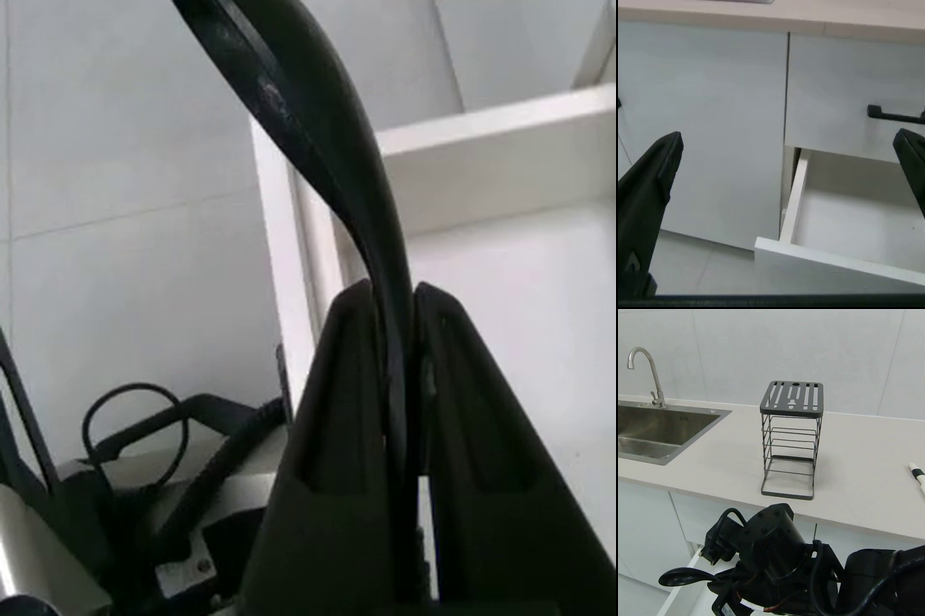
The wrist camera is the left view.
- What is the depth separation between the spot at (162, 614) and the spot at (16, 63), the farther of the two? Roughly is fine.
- 524 mm
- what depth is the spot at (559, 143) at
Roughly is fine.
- 404 mm
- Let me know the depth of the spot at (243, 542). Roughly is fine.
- 630 mm
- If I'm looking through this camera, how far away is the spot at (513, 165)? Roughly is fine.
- 427 mm
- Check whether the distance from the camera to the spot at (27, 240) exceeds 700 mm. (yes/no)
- Yes
